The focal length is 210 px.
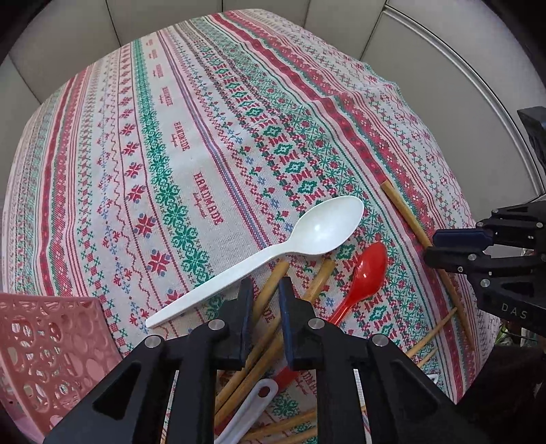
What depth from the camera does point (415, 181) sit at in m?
0.164

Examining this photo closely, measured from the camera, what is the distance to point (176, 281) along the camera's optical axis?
0.409ft

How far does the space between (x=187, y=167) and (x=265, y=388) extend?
16.6 centimetres

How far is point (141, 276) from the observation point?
0.122 m

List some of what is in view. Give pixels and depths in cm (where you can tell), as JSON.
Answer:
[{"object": "white slotted utensil handle", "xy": [246, 410], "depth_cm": 10.4}, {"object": "white plastic spoon", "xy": [273, 252], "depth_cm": 13.1}, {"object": "glossy red plastic spoon", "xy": [365, 273], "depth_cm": 12.4}, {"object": "pink perforated plastic basket", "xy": [51, 341]}]

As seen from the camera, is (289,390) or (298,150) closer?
(289,390)

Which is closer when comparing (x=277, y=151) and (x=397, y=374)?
(x=397, y=374)

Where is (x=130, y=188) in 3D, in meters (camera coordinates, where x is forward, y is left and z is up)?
(0.138, 0.107, 0.033)

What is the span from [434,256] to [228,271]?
0.155m

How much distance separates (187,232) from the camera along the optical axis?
133 mm

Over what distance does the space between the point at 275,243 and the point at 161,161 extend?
11.1 centimetres

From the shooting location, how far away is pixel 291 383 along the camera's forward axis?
11.5cm

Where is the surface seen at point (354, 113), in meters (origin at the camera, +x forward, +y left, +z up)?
(0.175, -0.088, 0.119)

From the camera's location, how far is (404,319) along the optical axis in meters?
0.132

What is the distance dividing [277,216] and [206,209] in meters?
0.048

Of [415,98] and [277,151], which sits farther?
[415,98]

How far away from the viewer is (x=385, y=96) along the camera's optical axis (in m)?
0.189

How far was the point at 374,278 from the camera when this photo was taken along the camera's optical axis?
122mm
